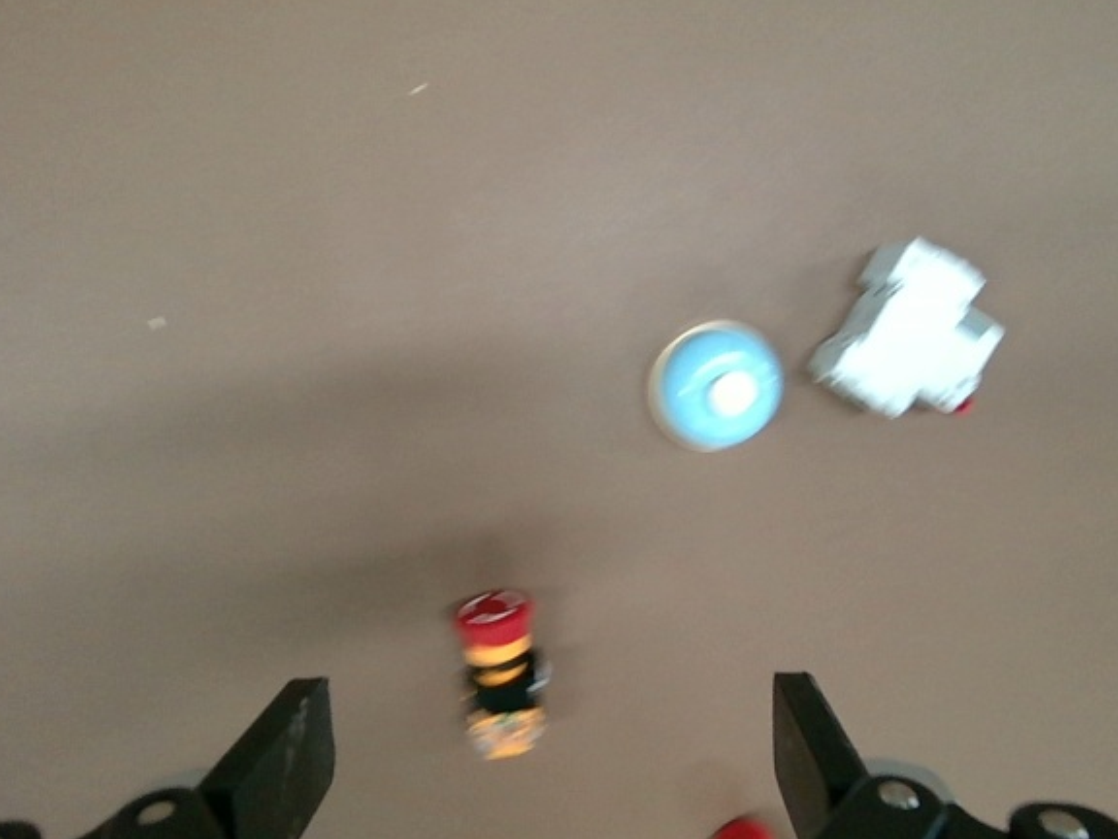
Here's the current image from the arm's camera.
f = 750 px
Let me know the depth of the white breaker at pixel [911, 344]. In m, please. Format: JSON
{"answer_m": 0.363}
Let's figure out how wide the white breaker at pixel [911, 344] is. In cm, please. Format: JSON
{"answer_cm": 6.8}
